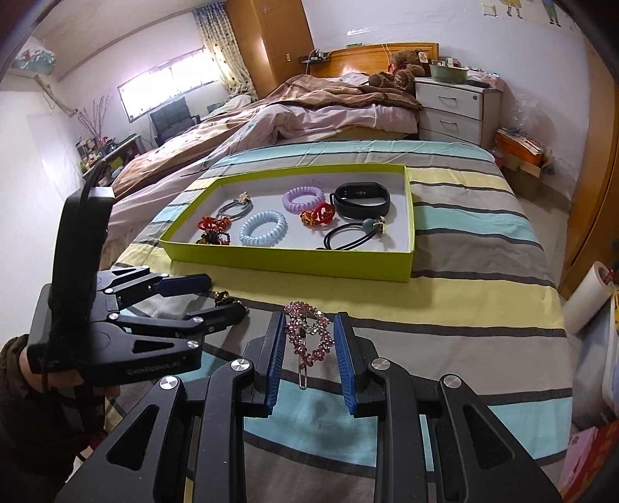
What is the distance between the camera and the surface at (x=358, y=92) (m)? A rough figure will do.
Looks like 1.11 m.
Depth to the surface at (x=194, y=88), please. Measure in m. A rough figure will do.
Maybe 2.08 m.
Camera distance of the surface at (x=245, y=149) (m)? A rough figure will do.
Maybe 0.74 m.
